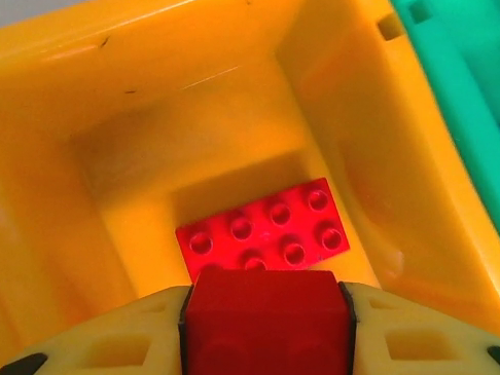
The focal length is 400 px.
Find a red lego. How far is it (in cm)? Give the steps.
Location: (287, 230)
Endpoints: (187, 267), (338, 213)
Size in pixels = √((338 - 187)² + (267 - 213)²) = 160 px
True size ≈ 6.2 cm
Depth = focal length · true size / size in pixels = 400 · 6.2 / 160 = 15.5 cm
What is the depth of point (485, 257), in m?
0.110
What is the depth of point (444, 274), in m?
0.128
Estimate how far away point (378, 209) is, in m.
0.153
